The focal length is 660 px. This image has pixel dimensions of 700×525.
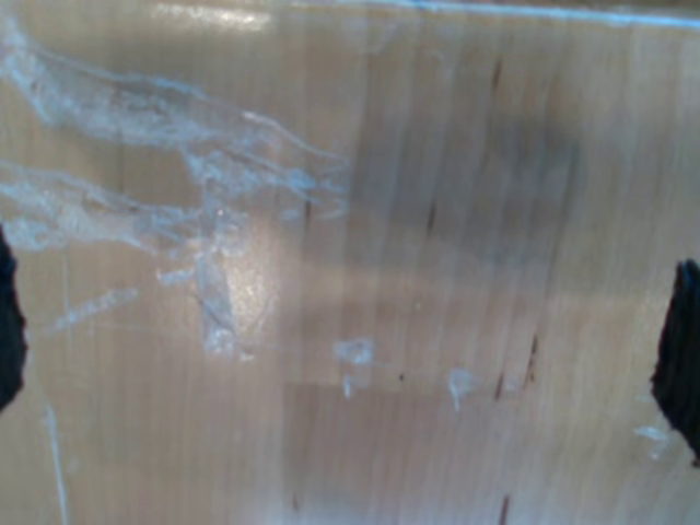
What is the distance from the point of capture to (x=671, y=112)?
8.1 centimetres

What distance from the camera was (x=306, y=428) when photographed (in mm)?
103

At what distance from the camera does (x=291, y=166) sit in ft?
0.283

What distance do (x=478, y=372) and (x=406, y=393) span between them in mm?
11

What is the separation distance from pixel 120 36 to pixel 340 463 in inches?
2.70

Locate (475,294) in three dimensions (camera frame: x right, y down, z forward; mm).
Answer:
(16, 5, 91)

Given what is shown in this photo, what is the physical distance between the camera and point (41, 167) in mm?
89

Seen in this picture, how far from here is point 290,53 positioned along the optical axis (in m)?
0.081

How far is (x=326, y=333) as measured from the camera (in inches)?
3.77

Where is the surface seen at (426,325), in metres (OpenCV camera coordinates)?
(0.010, 0.009, 0.094)

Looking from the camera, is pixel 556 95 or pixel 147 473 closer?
pixel 556 95

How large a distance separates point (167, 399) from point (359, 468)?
0.104ft

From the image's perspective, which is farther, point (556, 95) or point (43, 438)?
point (43, 438)

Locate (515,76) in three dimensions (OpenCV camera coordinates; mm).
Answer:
(19, -22, 80)

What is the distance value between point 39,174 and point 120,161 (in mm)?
11

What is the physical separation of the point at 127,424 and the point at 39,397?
0.014 m

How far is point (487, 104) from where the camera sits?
0.267 ft

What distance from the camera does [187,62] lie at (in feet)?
0.270

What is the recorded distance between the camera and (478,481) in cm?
10.4
